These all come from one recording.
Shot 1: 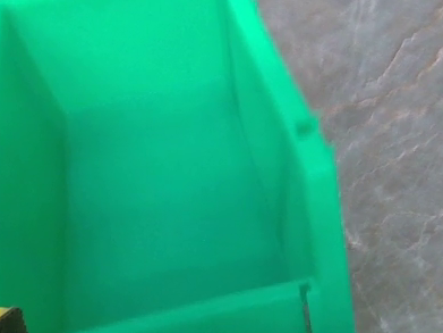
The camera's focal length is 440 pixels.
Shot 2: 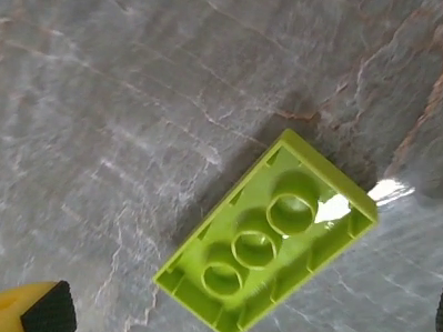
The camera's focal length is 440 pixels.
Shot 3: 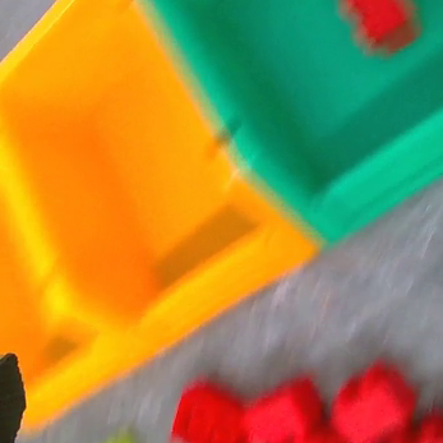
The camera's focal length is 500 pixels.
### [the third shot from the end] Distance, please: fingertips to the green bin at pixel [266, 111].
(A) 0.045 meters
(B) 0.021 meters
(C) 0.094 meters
(C)

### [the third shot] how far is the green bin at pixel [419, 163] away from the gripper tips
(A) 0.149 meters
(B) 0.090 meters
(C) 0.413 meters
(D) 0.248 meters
(A)

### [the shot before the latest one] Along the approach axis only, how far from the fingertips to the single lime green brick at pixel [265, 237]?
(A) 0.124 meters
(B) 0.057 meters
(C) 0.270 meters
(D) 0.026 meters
(D)

